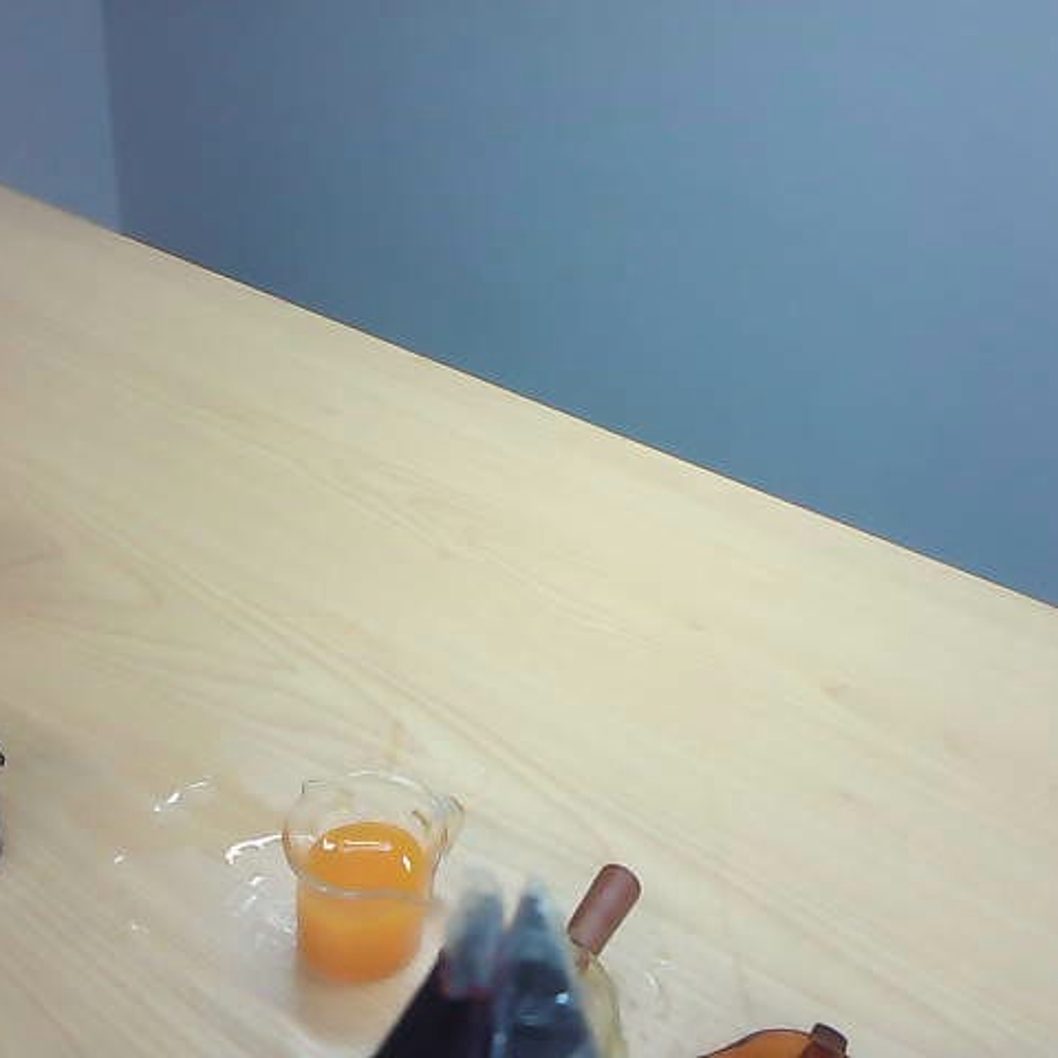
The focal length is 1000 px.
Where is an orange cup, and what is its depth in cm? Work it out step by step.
Pixel: (366, 878)
Edge pixels: (282, 846), (431, 900)
Size in pixels = √((431 − 282)² + (900 − 846)²) = 158 px
Real size ≈ 6.4 cm
Depth = focal length × real size / size in pixels = 1000 × 6.4 / 158 = 40.5 cm
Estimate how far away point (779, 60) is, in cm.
120.9
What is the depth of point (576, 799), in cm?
48.8
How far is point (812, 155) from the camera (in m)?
1.236
